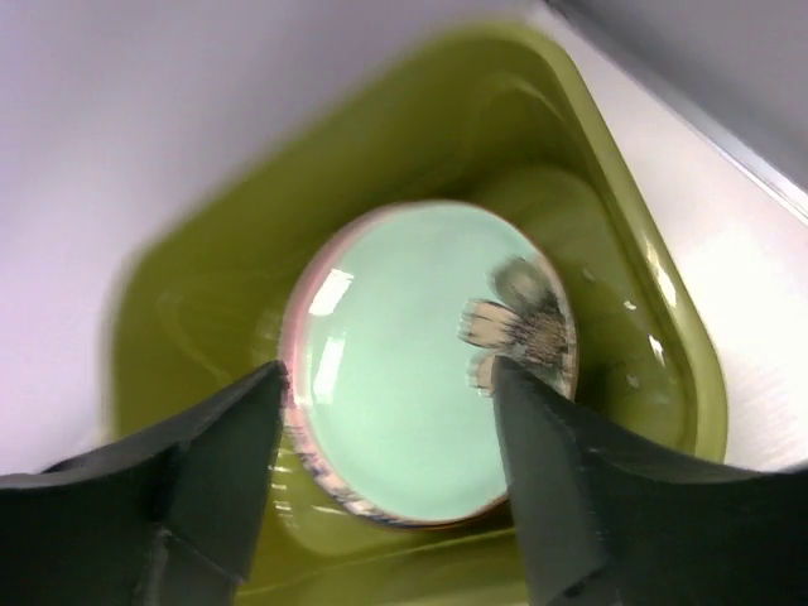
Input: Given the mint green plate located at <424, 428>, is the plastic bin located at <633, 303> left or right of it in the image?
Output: Right
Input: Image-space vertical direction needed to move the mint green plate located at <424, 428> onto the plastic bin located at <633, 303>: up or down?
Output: Up
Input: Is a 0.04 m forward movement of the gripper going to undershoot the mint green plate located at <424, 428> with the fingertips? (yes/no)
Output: Yes
